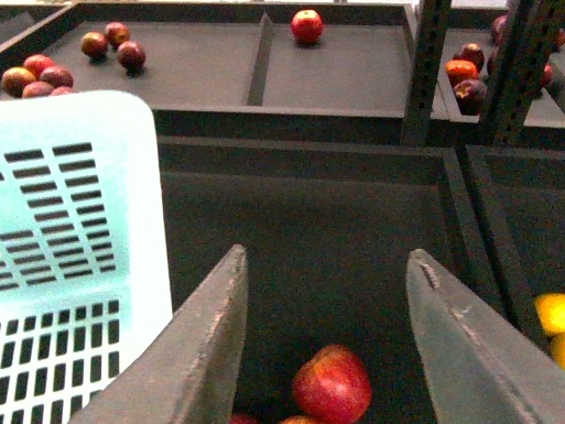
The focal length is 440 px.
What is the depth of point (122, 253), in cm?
38.8
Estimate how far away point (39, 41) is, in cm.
134.4
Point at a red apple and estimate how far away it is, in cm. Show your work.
Position in the image: (306, 24)
Endpoints: (307, 10), (307, 43)
Span in the image = 43 - 10 = 33 px
Physical span ~ 10.3 cm
Distance = focal length * physical span / span in the image = 440 * 10.3 / 33 = 137.3 cm
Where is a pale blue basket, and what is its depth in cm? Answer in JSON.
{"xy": [54, 289], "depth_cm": 39.2}
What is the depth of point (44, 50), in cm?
135.4
